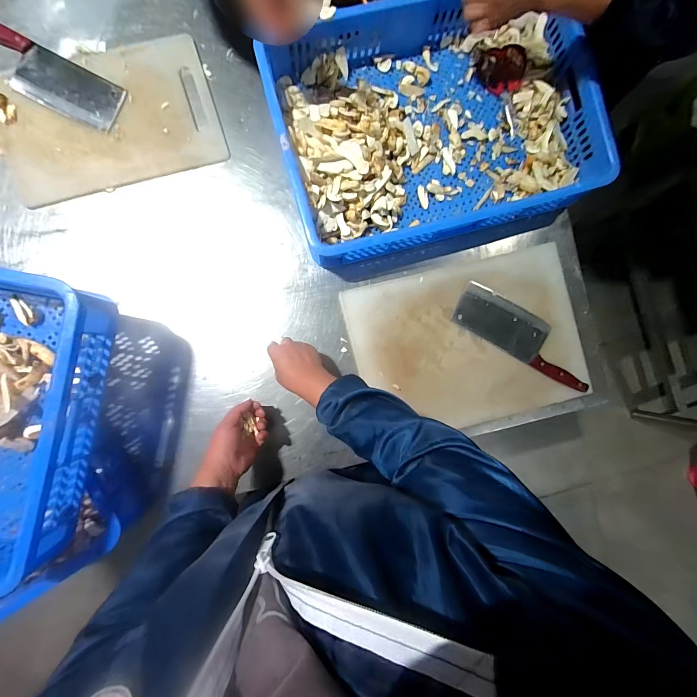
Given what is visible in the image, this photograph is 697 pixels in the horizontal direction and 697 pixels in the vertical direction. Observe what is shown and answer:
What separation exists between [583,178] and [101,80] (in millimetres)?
954

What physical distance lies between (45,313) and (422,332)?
63.4 cm

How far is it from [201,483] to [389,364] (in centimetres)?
37.6

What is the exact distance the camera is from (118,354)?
620 mm

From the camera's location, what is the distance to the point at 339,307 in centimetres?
65.3

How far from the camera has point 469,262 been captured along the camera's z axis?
667mm

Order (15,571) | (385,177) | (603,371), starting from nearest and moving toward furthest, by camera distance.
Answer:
(15,571) → (385,177) → (603,371)

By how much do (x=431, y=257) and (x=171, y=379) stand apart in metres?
0.57

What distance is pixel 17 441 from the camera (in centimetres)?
48.6

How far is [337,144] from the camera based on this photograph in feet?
1.95

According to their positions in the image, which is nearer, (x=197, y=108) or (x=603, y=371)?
(x=197, y=108)

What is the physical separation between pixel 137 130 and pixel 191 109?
0.357ft

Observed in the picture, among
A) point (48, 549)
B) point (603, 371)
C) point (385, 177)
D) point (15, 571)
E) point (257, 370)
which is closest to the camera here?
point (15, 571)

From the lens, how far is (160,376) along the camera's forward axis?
62.8cm

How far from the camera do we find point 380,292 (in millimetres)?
642

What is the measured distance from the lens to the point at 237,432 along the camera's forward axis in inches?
20.96

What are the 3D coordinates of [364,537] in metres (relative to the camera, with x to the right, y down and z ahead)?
(0.011, 0.133, 0.231)

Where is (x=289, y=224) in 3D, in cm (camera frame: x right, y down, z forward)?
(-11.6, -24.5, 64.6)

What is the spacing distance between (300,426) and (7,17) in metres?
0.96

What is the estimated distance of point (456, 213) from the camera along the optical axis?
0.67 metres

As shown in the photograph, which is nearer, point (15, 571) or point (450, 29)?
point (15, 571)

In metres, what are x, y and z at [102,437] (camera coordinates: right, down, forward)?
(-0.452, 0.163, 0.600)
